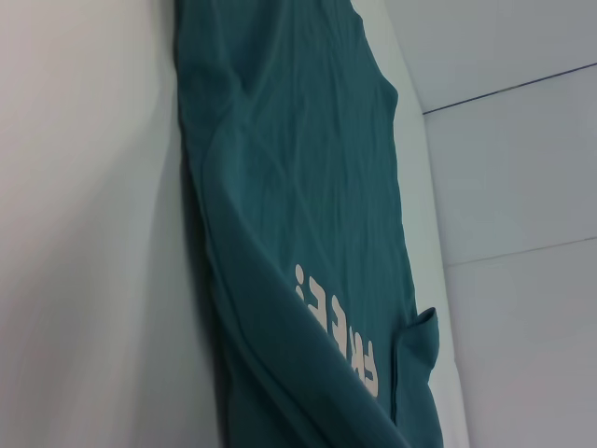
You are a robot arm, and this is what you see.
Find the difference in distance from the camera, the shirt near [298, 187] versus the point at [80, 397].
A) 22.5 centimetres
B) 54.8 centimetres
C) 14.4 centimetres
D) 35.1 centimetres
A)
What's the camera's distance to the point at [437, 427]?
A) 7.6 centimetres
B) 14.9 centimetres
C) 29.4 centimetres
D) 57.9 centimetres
D)
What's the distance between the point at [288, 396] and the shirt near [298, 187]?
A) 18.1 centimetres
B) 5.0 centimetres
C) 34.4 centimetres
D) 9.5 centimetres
A)
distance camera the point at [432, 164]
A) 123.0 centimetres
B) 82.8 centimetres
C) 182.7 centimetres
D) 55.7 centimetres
A)
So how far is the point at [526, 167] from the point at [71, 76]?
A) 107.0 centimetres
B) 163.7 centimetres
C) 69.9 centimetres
A)
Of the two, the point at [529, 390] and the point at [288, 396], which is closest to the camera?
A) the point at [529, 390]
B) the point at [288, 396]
B)
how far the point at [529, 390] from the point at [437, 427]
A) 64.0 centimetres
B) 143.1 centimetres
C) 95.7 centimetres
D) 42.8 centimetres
D)
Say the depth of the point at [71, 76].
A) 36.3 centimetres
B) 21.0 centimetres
B)
